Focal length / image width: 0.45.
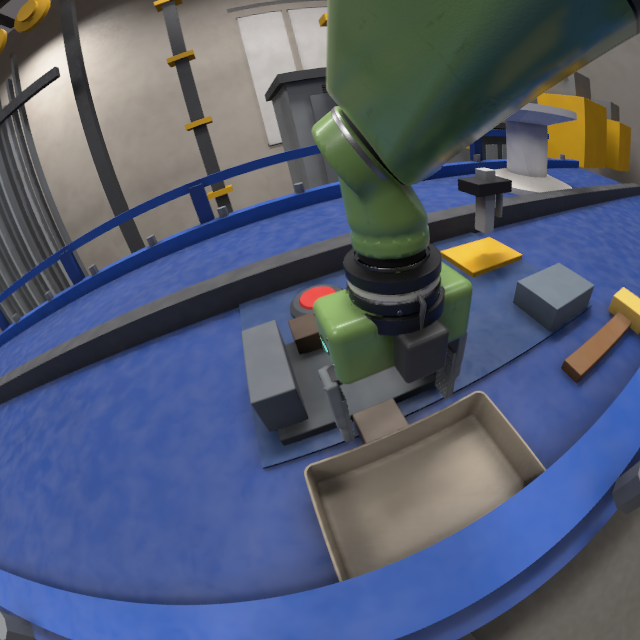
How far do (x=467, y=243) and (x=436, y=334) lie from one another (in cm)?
52.9

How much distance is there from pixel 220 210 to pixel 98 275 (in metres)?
0.618

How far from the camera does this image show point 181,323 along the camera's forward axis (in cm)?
56.8

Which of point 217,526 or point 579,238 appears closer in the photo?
point 217,526

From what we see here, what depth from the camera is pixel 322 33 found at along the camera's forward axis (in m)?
2.635

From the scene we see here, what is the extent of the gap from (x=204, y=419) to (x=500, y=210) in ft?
2.172

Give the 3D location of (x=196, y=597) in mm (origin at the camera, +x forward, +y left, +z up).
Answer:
(175, 126, -282)

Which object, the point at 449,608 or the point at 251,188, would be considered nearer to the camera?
the point at 449,608

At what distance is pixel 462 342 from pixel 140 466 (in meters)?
0.431

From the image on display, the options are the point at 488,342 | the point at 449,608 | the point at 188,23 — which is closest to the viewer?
the point at 449,608

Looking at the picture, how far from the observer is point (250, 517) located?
25.1 cm

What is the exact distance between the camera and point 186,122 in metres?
2.967

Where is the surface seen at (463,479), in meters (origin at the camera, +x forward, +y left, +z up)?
(0.236, -0.146, -0.162)

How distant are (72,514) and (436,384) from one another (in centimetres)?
54.8

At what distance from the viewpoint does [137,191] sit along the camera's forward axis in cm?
325.7

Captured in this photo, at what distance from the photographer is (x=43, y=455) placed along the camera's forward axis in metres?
0.333

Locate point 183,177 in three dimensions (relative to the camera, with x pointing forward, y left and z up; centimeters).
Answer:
(339.0, 191.9, 200.4)

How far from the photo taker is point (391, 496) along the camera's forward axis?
0.797ft

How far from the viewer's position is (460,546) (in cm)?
14.8

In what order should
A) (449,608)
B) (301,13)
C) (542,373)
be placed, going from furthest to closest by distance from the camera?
(301,13)
(542,373)
(449,608)

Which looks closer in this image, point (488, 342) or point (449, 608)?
point (449, 608)

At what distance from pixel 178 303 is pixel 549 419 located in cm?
65.4

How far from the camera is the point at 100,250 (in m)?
3.486
